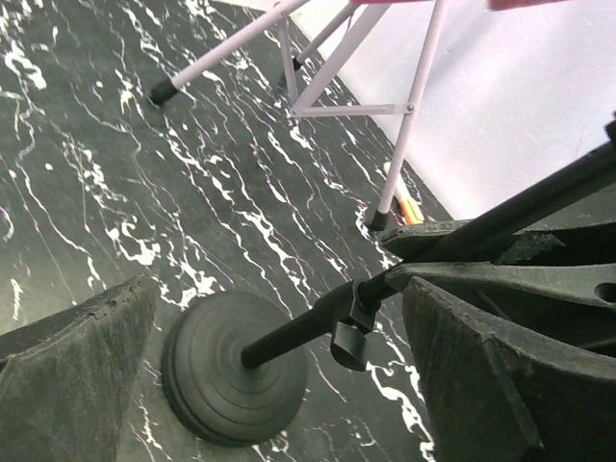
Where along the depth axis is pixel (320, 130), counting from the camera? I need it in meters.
Roughly 0.610 meters
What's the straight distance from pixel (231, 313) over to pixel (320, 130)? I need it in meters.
Roughly 0.371 meters
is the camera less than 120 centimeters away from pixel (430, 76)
Yes
